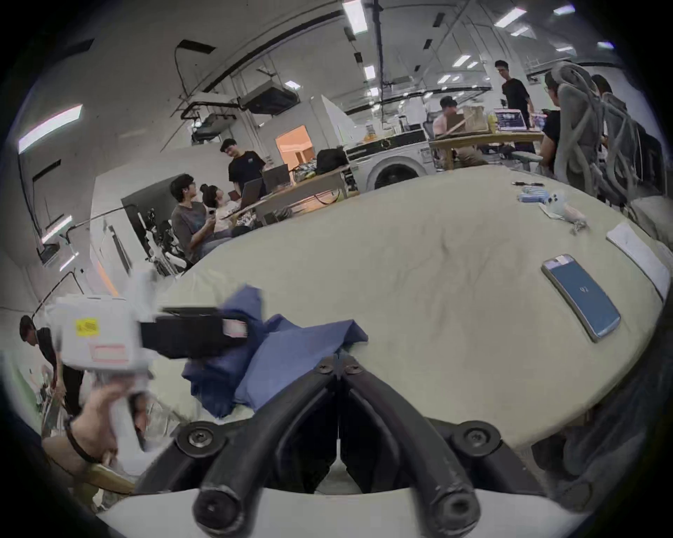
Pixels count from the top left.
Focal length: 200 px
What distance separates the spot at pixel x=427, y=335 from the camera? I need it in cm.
20.7 centimetres
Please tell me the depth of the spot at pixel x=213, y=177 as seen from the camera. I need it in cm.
455.1 centimetres
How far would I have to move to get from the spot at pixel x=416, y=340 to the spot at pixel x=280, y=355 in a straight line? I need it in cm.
15.2 centimetres
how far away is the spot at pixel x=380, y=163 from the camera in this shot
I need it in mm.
1245 millimetres
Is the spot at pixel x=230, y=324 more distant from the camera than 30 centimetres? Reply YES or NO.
NO
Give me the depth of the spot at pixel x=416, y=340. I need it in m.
0.208 metres
